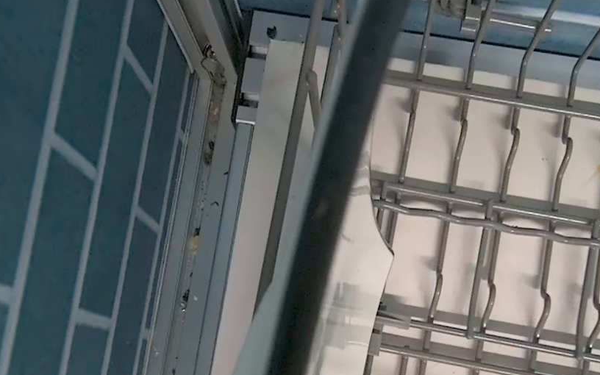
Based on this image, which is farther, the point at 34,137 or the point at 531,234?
the point at 531,234

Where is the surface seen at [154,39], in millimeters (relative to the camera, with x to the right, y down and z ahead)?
(-77, -70, 305)

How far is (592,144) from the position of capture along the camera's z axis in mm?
280

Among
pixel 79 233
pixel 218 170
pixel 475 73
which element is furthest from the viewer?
pixel 218 170

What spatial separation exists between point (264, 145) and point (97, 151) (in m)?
0.089

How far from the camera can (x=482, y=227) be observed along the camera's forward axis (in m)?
0.267

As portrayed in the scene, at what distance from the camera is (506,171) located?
0.908ft

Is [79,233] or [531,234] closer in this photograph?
[79,233]

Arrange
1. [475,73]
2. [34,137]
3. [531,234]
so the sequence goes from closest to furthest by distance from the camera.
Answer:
[34,137], [531,234], [475,73]

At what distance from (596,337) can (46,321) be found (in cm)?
27.1

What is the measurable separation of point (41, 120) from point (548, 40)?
0.256 metres

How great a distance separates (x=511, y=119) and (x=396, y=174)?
7.3cm

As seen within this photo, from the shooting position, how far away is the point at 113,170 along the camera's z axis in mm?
267

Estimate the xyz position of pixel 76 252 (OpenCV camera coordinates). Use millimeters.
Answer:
(-101, 30, 239)

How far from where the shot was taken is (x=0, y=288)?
0.193 m

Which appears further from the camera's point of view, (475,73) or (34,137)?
(475,73)

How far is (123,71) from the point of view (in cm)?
27.4

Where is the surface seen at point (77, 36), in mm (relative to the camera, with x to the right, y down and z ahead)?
(-90, -54, 237)

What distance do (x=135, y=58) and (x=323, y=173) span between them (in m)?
0.255

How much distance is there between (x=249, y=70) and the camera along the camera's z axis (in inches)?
12.99

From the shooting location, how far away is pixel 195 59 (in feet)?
1.127

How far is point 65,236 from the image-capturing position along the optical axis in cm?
23.1

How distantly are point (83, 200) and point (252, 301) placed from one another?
0.094m
